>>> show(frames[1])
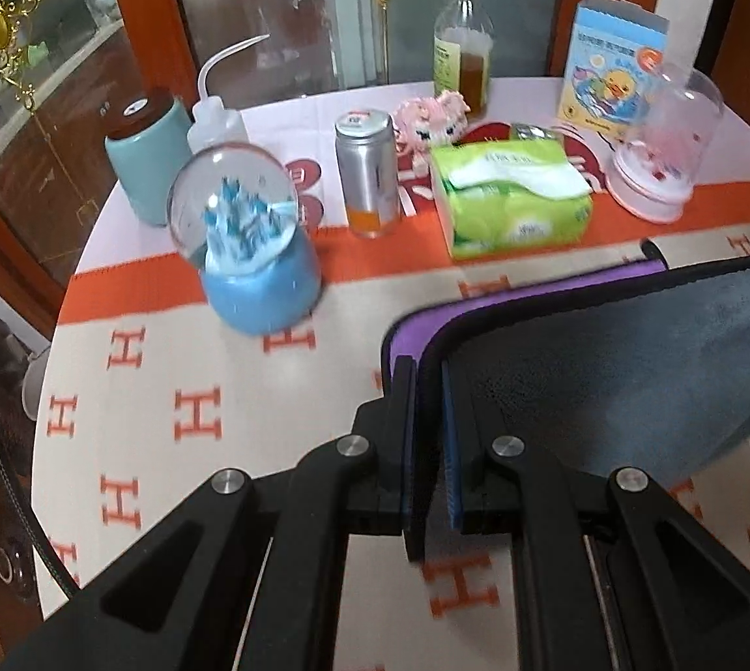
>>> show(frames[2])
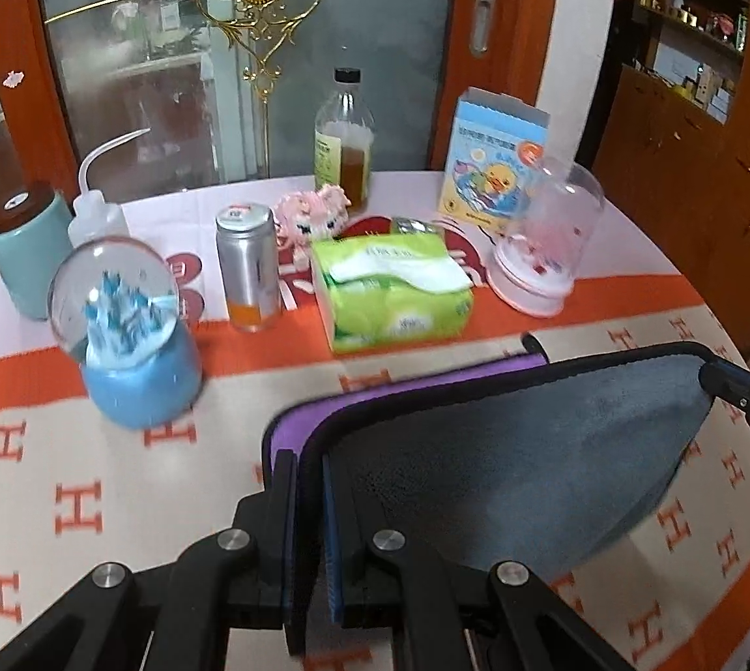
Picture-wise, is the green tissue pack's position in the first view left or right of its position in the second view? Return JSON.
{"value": "right"}
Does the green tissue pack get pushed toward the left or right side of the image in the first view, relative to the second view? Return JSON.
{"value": "right"}
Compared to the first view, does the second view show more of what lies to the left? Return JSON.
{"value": "no"}
